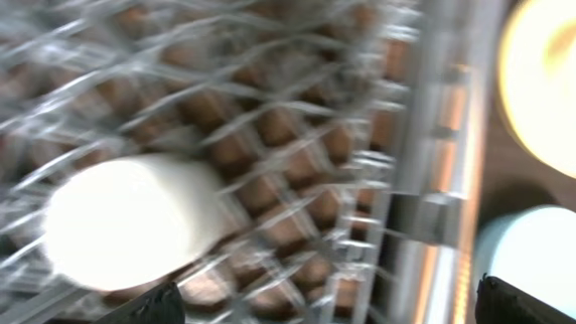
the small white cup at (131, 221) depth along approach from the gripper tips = 0.05 m
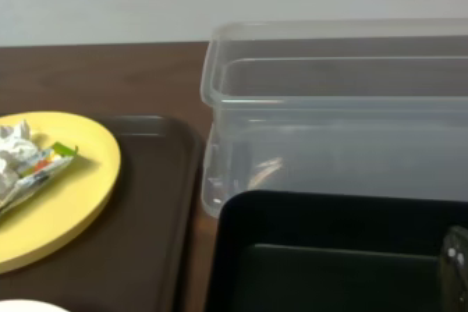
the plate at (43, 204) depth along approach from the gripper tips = 0.21 m
